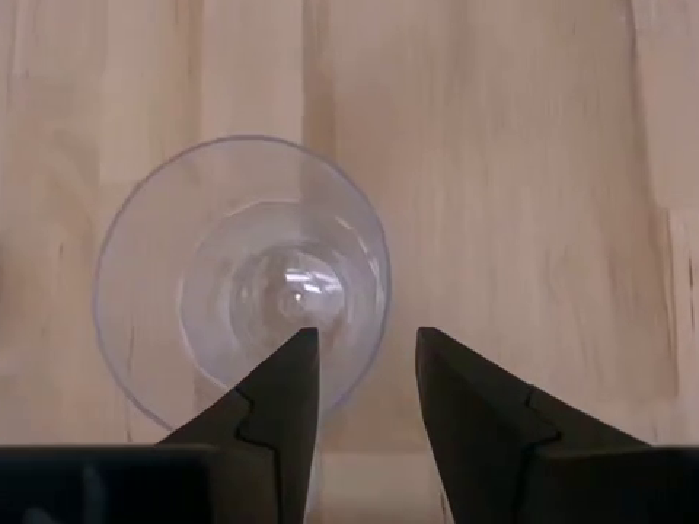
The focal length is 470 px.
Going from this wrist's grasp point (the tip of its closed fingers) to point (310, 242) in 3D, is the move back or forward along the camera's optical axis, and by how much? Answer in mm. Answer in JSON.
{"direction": "forward", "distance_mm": 83}

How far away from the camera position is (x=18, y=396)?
191 mm

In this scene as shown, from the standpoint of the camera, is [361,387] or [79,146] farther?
[79,146]

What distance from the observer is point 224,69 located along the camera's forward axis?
0.679 feet

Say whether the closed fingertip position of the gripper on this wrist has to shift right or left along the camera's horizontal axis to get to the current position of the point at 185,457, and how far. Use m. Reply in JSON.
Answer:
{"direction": "left", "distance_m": 0.019}

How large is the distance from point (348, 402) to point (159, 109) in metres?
0.149

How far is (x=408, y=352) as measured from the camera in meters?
0.184

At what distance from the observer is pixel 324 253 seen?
191 millimetres

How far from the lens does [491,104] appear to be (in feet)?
0.647

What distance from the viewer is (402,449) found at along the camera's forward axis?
179 mm

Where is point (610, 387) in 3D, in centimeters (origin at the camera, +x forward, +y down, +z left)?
(17.8, 4.7, -9.7)

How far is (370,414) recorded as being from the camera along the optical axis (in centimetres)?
18.1

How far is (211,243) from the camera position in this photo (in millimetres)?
195

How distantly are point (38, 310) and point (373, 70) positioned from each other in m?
0.176

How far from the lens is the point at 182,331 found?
190 mm

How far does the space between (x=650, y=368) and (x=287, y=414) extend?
0.543 ft

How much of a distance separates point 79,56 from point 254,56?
8.3 centimetres

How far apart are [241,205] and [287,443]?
0.479ft

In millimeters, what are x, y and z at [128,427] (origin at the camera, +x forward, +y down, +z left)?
(186, 67, 89)

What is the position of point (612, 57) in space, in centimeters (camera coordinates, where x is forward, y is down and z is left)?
(19.7, -8.4, -10.8)

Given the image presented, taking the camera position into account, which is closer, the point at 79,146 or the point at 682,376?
the point at 682,376

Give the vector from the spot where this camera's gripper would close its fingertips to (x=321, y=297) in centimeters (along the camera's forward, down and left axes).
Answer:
(7.9, -0.5, 1.8)

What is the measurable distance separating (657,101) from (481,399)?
180 mm

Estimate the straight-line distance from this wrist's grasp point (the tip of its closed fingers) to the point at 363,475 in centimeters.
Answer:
9.2
